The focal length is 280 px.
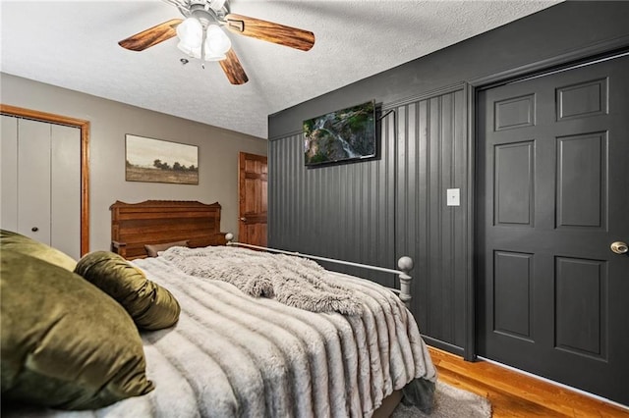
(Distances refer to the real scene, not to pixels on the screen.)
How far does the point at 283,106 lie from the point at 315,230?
63.9 inches

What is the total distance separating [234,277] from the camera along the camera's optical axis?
157cm

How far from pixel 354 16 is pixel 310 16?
11.7 inches

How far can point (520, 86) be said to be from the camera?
1.99m

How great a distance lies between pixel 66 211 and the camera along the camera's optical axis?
304cm

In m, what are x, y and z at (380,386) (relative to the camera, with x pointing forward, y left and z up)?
(1.22, -0.29, -0.77)

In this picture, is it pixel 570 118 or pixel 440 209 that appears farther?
pixel 440 209

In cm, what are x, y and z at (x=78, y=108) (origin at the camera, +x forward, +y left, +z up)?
(309, 260, 111)

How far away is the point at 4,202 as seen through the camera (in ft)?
8.77

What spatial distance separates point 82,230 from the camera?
3.14m

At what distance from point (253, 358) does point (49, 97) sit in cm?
365

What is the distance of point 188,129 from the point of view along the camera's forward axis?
4004 millimetres

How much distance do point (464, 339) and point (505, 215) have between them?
3.22 ft

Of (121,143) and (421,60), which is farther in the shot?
(121,143)

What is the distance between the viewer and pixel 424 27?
6.62 ft

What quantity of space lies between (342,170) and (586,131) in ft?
6.11

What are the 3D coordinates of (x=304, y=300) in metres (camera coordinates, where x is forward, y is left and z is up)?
(1.25, 0.05, -0.41)

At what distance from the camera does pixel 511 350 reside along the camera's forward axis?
2.01m

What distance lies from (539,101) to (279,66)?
203 cm

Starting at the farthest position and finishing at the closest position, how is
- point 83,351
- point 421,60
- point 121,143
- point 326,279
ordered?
point 121,143, point 421,60, point 326,279, point 83,351

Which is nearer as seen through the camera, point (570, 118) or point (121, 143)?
point (570, 118)

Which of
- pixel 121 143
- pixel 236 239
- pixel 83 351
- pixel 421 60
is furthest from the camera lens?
pixel 236 239

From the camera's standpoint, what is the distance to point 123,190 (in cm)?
344
